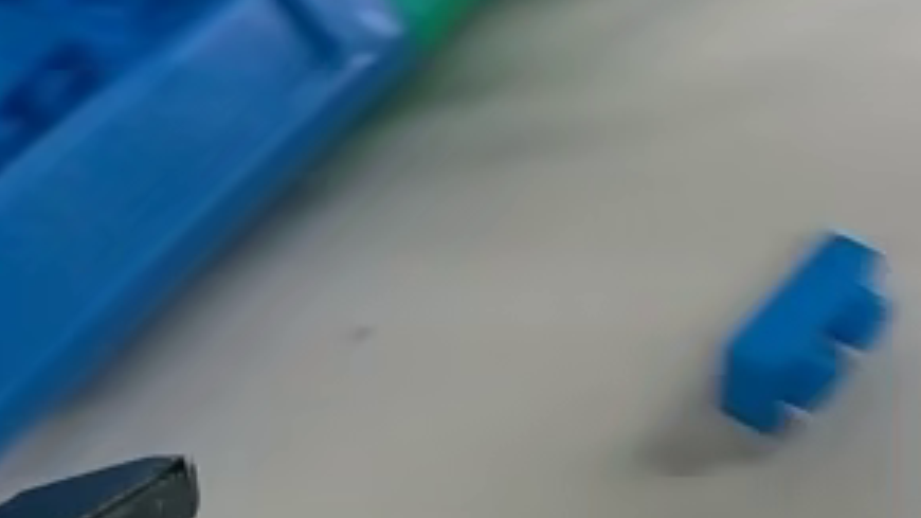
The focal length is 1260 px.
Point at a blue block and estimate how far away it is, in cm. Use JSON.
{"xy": [779, 363], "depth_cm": 18.8}
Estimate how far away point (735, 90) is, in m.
0.256
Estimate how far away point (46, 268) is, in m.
0.178
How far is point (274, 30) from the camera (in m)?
0.209
